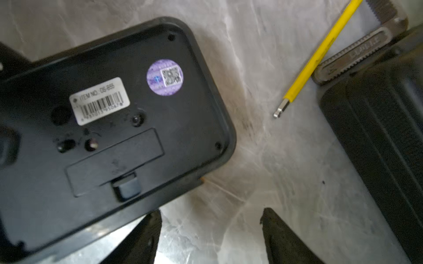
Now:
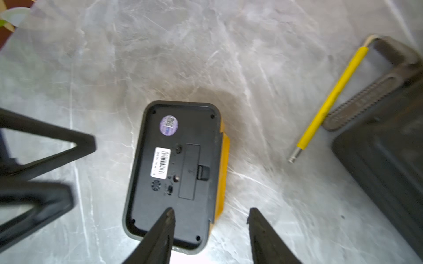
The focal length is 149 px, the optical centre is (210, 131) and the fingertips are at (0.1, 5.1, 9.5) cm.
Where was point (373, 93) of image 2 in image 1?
[365, 45]
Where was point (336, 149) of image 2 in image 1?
[324, 105]
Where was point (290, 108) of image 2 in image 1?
[279, 51]
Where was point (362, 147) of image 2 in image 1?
[378, 87]
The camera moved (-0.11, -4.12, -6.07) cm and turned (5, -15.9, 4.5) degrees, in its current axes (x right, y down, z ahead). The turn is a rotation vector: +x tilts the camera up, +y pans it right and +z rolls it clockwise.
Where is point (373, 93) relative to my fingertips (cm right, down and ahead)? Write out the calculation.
Match in image 1: (365, 45)
Lens distortion: small
Corrected for the turn = (365, 45) rotated by (-5, 15.9, -4.5) degrees = (461, 11)
Shift in x = 461 - 373 = 88 px
Pixels from centre = 461 - 210 = 251 px
Depth = (focal length · move right - pixels from centre · move ahead) / shift = (149 · (-0.11) - 251 · (-6.07)) / 88 = (-16.39 - (-1523.57)) / 88 = 1507.18 / 88 = 17.1 cm
Right of the camera ≈ 18.8 cm
Down from the camera ≈ -4.1 cm
From the fingertips = (right, down, depth) - fingertips = (18.8, -4.1, 17.1) - (0.1, 5.1, 9.5) = (18.7, -9.2, 7.6) cm
Between the fingers? no
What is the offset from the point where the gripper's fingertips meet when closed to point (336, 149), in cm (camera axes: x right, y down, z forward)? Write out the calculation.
Match in image 1: (324, 105)
Lens distortion: small
Corrected for the turn = (324, 105) rotated by (-5, 15.9, -4.5) degrees = (404, 99)
Shift in x = 404 - 336 = 68 px
Pixels from centre = 404 - 210 = 194 px
Depth = (focal length · move right - pixels from centre · move ahead) / shift = (149 · (-0.11) - 194 · (-6.07)) / 68 = (-16.39 - (-1177.58)) / 68 = 1161.19 / 68 = 17.1 cm
Right of the camera = (x - centre x) · depth / focal length = (336 - 210) · 17.1 / 149 = 14.5 cm
Down from the camera = (y - centre y) · depth / focal length = (149 - 131) · 17.1 / 149 = 2.1 cm
From the fingertips = (right, down, depth) - fingertips = (14.5, 2.1, 17.1) - (0.1, 5.1, 9.5) = (14.4, -3.0, 7.6) cm
Between the fingers? no
